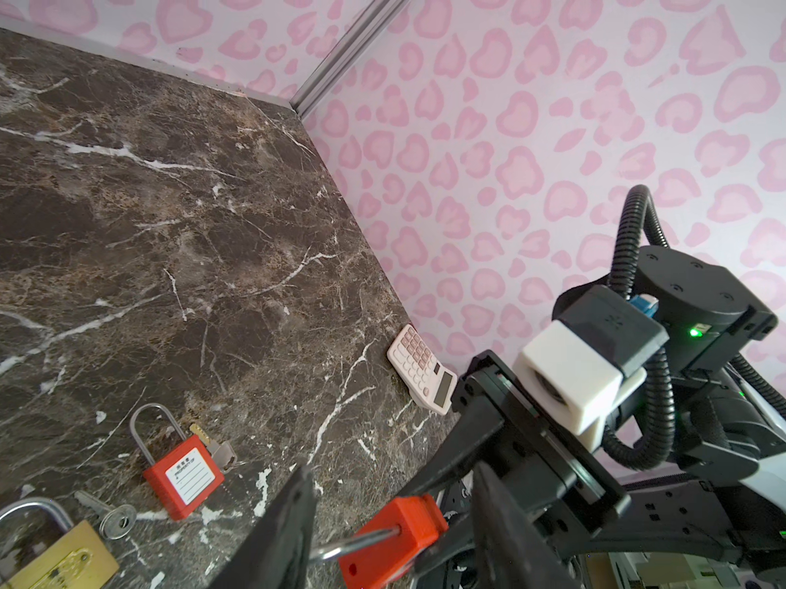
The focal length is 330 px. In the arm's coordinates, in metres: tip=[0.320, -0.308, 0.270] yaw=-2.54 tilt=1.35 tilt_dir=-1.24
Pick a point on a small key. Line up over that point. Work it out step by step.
Small key: at (116, 524)
Spot straight below the gripper: (91, 566)
Offset right in the picture ≈ 0.006 m
Offset up in the picture ≈ 0.023 m
Picture right, in the arm's axes = (cos(yaw), sin(yaw)) = (cos(-2.54), sin(-2.54)) = (-0.824, -0.566)
Picture up, in the arm's axes = (-sin(yaw), cos(yaw)) = (0.566, -0.824)
Move = offset right * picture right + offset up * picture up = 0.006 * (-0.824, -0.566) + 0.023 * (0.566, -0.824) = (0.008, -0.022) m
Target = tip + move = (0.320, -0.308) + (0.008, -0.022) = (0.328, -0.330) m
Distance to move = sqrt(0.008^2 + (-0.022)^2) = 0.023 m
Lined up before moving (within 0.02 m)? 0.023 >= 0.02, so no
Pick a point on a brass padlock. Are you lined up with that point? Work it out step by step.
Brass padlock: at (77, 563)
Spot straight below the gripper: (91, 566)
Offset right in the picture ≈ -0.008 m
Offset up in the picture ≈ 0.001 m
Picture right, in the arm's axes = (cos(yaw), sin(yaw)) = (cos(-2.54), sin(-2.54)) = (-0.824, -0.566)
Picture up, in the arm's axes = (-sin(yaw), cos(yaw)) = (0.566, -0.824)
Move = offset right * picture right + offset up * picture up = -0.008 * (-0.824, -0.566) + 0.001 * (0.566, -0.824) = (0.007, 0.004) m
Target = tip + move = (0.320, -0.308) + (0.007, 0.004) = (0.327, -0.304) m
Distance to move = sqrt(0.007^2 + 0.004^2) = 0.008 m
Lined up (within 0.02 m)? 0.008 < 0.02, so yes
